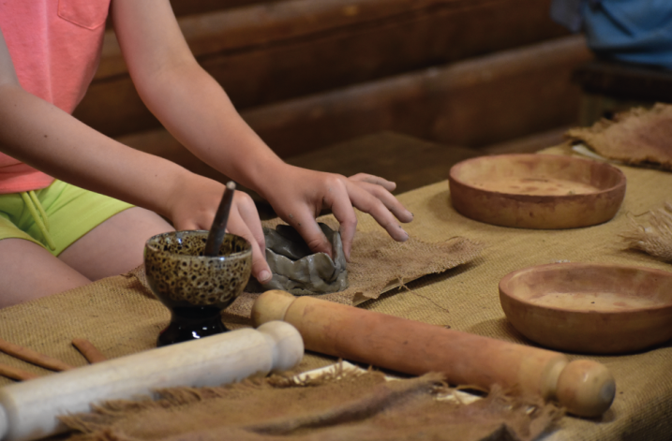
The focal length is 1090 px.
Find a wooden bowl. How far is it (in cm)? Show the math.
Location: (536, 190)
Edges: (450, 188), (624, 194)
Span in the image = √((624 - 450)² + (194 - 188)²) = 174 px
Actual span ≈ 19.9 cm
Distance = focal length × actual span / span in the image = 1090 × 19.9 / 174 = 124.7 cm
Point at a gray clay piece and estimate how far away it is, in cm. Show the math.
Location: (302, 263)
Edges: (266, 257), (347, 271)
Span in the image = √((347 - 266)² + (271 - 257)²) = 82 px
Actual span ≈ 7.5 cm
Distance = focal length × actual span / span in the image = 1090 × 7.5 / 82 = 99.7 cm
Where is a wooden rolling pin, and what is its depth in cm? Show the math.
Location: (440, 352)
Edges: (255, 307), (615, 391)
Span in the image = √((615 - 255)² + (391 - 307)²) = 370 px
Actual span ≈ 28.5 cm
Distance = focal length × actual span / span in the image = 1090 × 28.5 / 370 = 84.0 cm
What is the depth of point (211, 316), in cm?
87.2
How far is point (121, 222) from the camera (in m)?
1.218
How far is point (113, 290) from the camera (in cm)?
103.0
